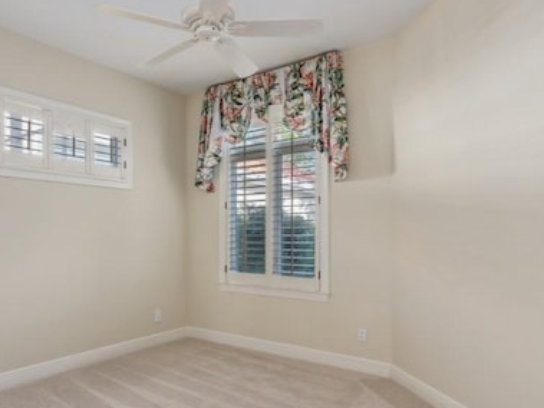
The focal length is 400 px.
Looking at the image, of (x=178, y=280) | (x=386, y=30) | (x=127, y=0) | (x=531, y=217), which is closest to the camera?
(x=531, y=217)

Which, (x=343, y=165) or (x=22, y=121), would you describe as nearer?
(x=22, y=121)

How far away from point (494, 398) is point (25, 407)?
3.01m

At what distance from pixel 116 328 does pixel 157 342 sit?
58 centimetres

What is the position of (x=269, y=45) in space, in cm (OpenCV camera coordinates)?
(-6, -134, 357)

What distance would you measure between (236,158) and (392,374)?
252 centimetres

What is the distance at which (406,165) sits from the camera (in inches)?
133

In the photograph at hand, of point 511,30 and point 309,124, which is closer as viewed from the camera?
point 511,30

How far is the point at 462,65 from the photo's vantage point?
284 cm

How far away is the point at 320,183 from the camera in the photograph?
3875 millimetres

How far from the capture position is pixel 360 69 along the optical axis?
376cm

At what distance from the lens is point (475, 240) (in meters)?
2.68

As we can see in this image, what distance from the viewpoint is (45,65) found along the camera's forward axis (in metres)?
3.26

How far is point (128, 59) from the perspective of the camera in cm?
365

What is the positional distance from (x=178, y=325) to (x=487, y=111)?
3.53 metres

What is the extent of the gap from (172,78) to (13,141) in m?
1.77

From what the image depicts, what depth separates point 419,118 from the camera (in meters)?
3.26

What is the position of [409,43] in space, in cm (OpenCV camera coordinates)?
(102, -122, 343)

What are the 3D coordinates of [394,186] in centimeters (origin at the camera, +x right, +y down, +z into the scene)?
(97, -13, 356)

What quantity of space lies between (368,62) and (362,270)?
180cm

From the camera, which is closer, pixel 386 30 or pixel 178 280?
pixel 386 30

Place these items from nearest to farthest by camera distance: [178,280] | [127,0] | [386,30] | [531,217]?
1. [531,217]
2. [127,0]
3. [386,30]
4. [178,280]

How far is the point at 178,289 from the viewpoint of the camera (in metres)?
4.49
